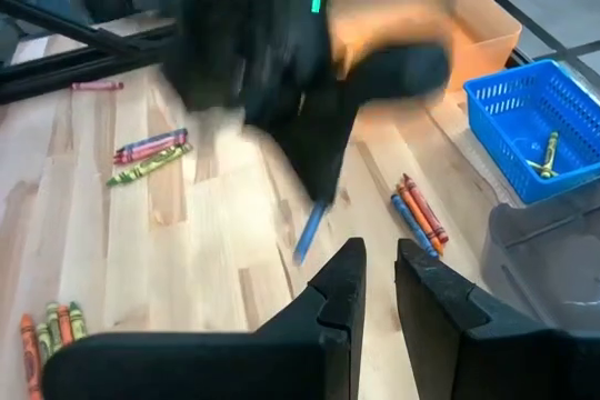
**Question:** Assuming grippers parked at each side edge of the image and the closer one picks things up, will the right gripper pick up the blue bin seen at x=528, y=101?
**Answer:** yes

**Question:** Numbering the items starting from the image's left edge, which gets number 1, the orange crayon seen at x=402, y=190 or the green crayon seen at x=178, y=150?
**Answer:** the green crayon

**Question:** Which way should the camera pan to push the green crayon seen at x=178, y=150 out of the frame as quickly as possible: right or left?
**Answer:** right

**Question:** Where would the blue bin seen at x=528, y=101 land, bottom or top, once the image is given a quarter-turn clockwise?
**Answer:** bottom

